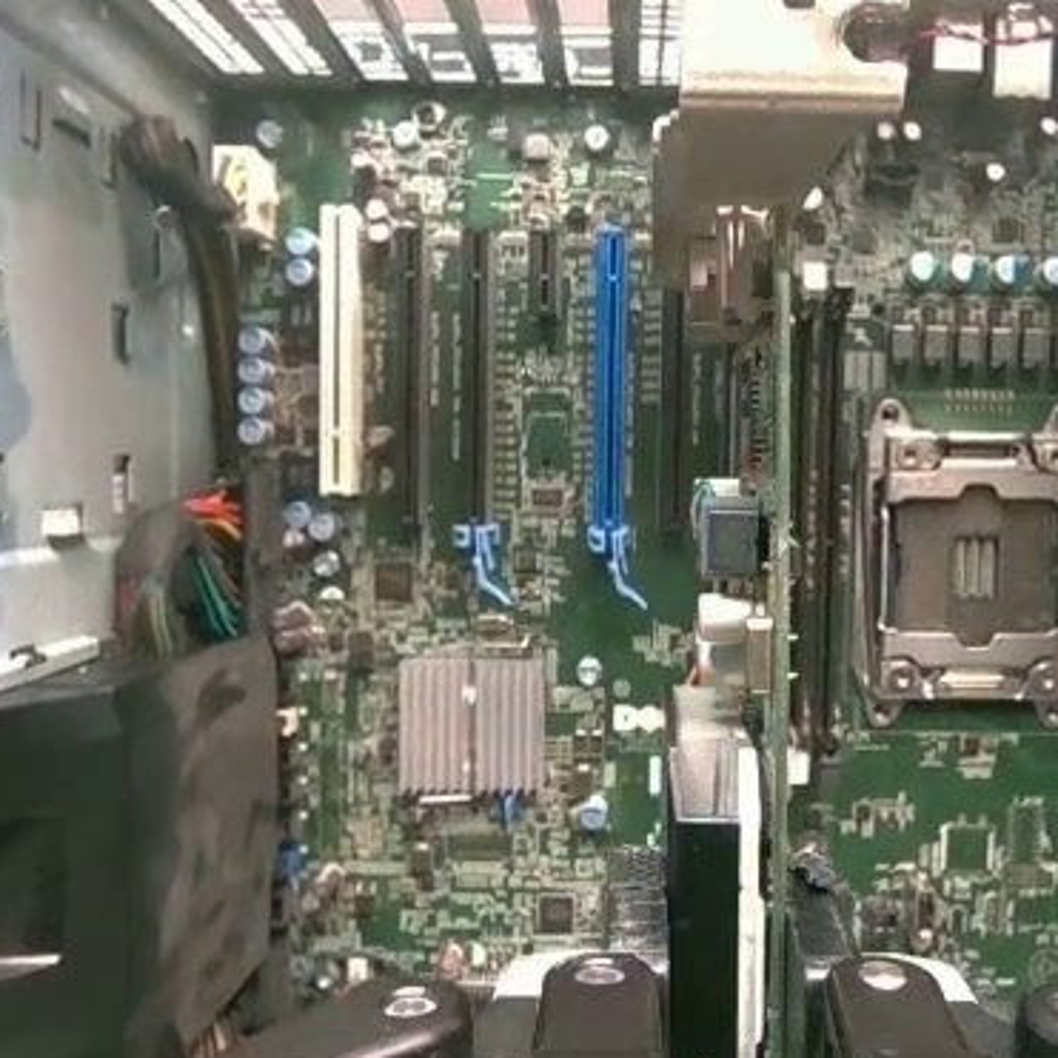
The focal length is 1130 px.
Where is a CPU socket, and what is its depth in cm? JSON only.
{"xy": [971, 523], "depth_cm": 35.3}
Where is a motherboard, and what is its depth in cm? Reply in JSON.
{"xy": [529, 460], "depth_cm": 35.1}
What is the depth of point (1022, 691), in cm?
35.5
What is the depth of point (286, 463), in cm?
34.5
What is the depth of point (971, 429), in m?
0.354
